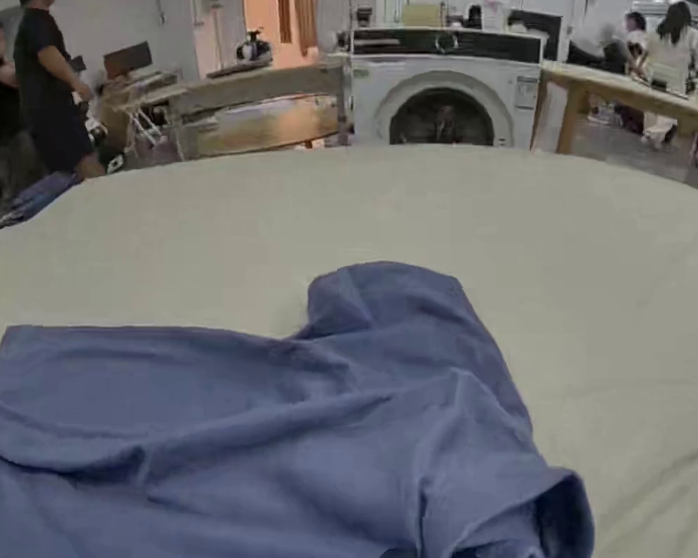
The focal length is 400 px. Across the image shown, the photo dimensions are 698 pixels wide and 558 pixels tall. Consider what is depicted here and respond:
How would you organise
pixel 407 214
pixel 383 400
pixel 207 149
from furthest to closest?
pixel 207 149
pixel 407 214
pixel 383 400

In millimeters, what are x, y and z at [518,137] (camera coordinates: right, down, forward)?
(529, -493, 1217)

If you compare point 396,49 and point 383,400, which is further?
point 396,49

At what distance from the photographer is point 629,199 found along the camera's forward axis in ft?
2.072

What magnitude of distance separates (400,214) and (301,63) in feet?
3.528

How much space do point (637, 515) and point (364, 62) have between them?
1.328 meters

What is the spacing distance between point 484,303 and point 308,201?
0.363 metres

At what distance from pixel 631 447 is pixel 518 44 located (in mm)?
1221

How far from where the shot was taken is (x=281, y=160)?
89.2 cm

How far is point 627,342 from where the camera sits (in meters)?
0.325

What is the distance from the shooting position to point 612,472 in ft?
0.714

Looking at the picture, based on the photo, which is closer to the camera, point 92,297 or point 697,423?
point 697,423

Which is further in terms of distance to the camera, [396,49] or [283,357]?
[396,49]

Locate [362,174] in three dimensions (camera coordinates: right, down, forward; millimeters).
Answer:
(21, -197, 748)

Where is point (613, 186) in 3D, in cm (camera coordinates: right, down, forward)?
(50.8, -21.4, 68.1)

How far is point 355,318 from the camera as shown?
27.3 cm

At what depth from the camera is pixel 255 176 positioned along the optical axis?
815mm

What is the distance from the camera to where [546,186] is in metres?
0.663

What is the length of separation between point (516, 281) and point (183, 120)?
5.868 feet

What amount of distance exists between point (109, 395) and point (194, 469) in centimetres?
10.8

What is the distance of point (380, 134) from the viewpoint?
1.336 meters

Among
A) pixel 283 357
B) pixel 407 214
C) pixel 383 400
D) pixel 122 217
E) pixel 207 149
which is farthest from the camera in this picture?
pixel 207 149

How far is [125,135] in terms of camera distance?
4036 mm
